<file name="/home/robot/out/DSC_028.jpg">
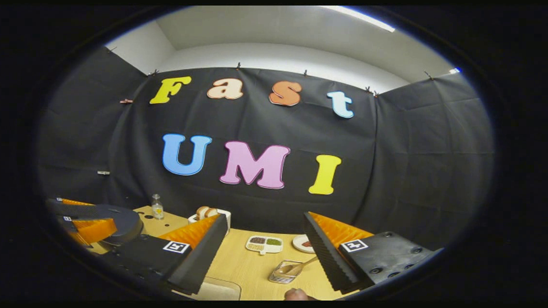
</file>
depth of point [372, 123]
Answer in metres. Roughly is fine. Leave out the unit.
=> 0.84
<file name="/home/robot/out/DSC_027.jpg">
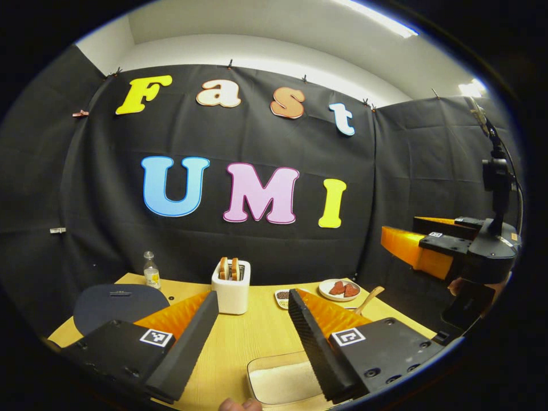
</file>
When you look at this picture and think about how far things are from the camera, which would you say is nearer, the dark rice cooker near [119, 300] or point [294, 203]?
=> dark rice cooker near [119, 300]
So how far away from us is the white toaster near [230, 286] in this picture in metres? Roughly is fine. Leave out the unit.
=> 0.51
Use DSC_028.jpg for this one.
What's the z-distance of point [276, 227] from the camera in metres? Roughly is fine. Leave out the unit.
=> 0.78
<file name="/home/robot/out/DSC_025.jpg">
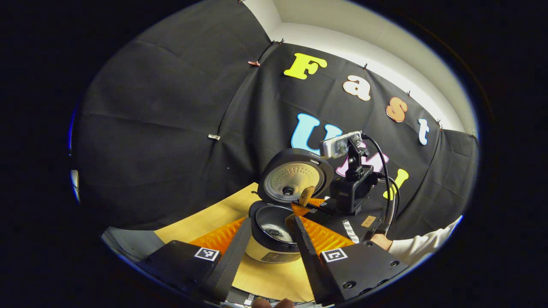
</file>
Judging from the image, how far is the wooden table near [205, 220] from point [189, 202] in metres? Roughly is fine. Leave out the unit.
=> 0.63
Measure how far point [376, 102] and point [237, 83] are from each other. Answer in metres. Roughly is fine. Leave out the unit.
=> 1.09
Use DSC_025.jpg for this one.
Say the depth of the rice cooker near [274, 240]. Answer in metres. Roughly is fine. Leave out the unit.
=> 0.29
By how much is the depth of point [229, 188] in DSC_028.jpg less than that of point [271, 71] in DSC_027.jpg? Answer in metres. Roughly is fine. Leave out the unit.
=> 0.13
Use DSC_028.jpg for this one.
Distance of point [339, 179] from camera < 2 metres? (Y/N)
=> Y
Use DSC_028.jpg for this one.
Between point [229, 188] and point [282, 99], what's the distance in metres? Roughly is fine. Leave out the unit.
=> 0.66
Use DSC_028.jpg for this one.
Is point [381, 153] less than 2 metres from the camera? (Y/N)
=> Y
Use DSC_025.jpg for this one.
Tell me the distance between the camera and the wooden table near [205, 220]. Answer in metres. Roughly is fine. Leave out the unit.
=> 0.41
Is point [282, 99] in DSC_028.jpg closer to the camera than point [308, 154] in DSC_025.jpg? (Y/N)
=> N
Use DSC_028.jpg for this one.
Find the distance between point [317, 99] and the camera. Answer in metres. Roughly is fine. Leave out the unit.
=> 0.81
